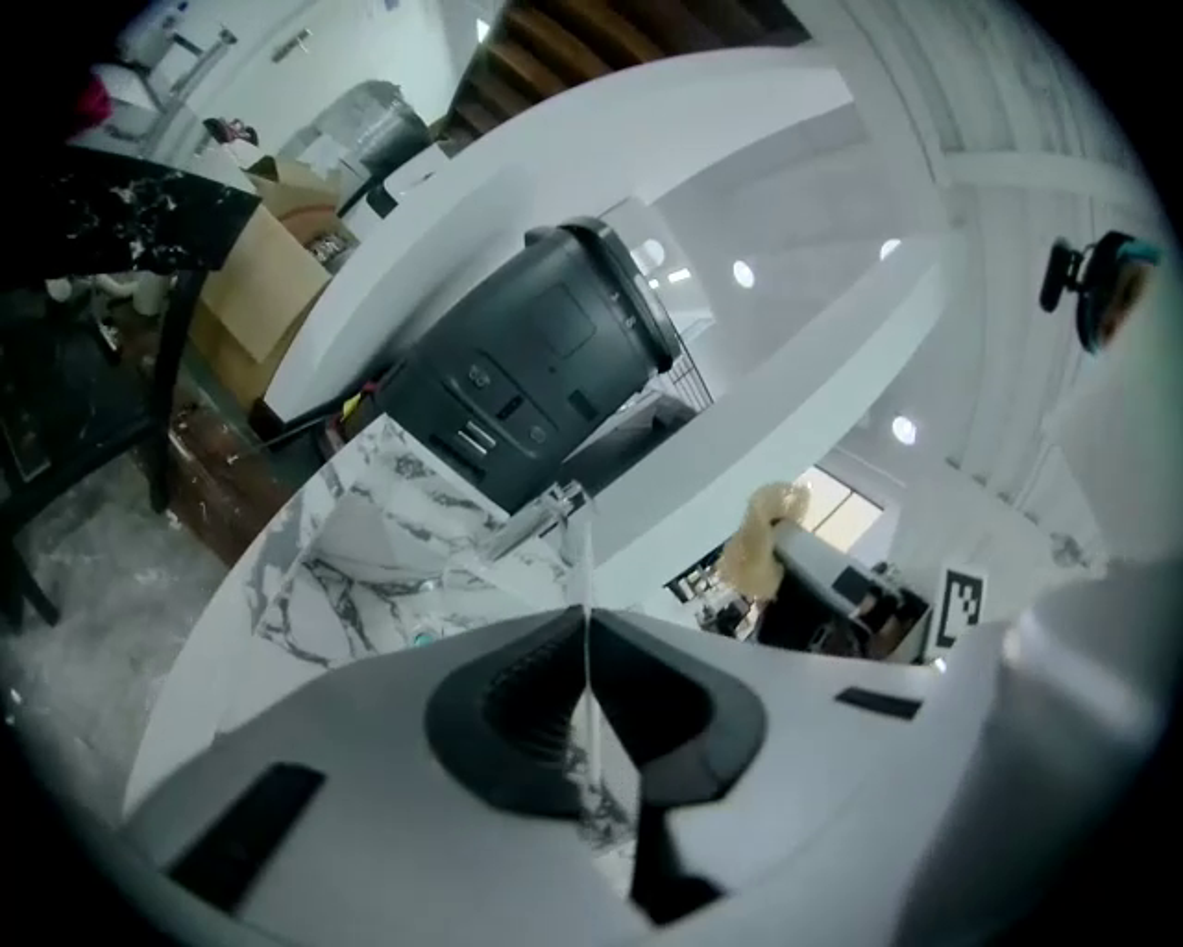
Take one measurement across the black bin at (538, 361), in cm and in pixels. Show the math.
True size ≈ 51.9 cm
Opposite edges: (464, 296), (594, 431)
Size in the image = √((594 − 464)² + (431 − 296)²) = 187 px
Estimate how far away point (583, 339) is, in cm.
68.3
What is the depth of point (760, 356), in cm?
496.9
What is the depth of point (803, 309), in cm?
361.8
